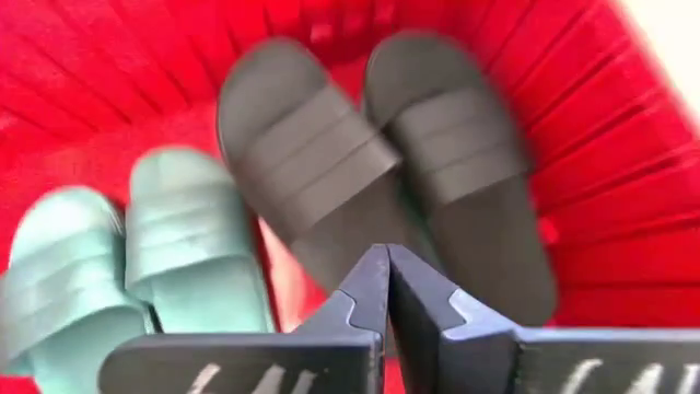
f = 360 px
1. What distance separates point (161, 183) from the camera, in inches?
The camera is 13 inches from point (161, 183).
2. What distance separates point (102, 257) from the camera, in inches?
The camera is 11 inches from point (102, 257).
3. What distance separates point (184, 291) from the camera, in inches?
The camera is 12 inches from point (184, 291).
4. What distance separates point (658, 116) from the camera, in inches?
The camera is 7 inches from point (658, 116).
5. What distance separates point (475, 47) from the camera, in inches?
The camera is 12 inches from point (475, 47).
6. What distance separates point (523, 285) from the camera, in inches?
The camera is 11 inches from point (523, 285).
